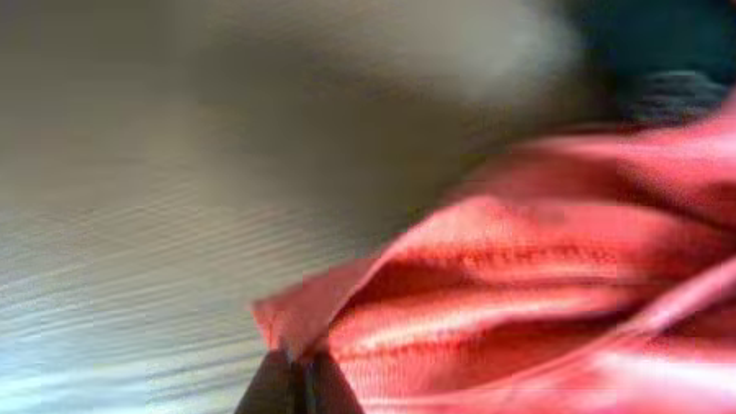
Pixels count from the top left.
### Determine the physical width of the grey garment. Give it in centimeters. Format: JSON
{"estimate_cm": 1.3}

